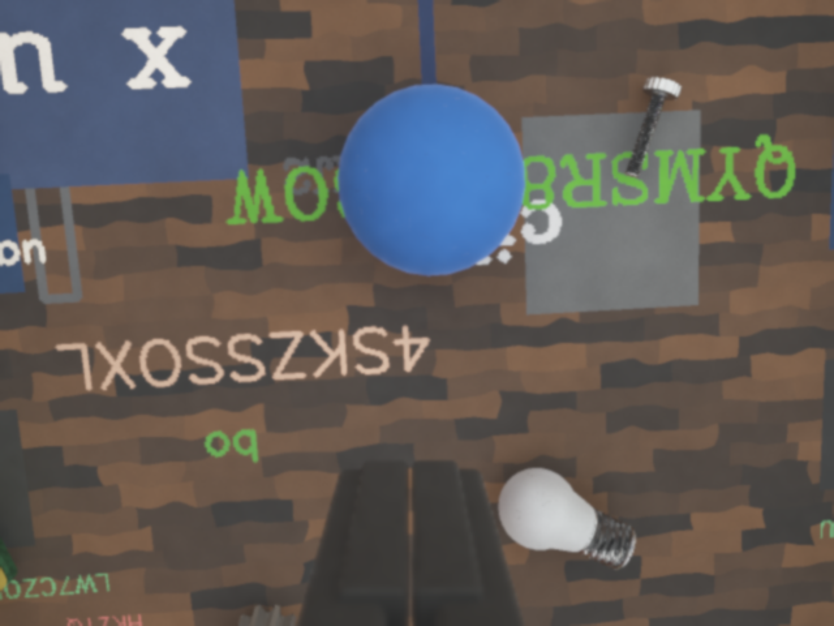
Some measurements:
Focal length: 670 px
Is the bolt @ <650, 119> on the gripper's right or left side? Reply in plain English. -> From the hand's current position, the bolt @ <650, 119> is to the right.
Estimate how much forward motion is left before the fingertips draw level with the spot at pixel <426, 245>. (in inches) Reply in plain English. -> To be level with the spot at pixel <426, 245>, the gripper must still advance 3.2 in.
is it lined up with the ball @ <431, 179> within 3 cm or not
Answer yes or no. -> no
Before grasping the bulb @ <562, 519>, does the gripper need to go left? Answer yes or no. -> no
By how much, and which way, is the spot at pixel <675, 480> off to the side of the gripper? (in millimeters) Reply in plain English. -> Seen from the wrist camera, the spot at pixel <675, 480> is offset from the fingertips by 101 mm right.
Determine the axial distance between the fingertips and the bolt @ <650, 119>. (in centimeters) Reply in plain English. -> To be level with the bolt @ <650, 119>, the gripper must still advance 12.5 cm.
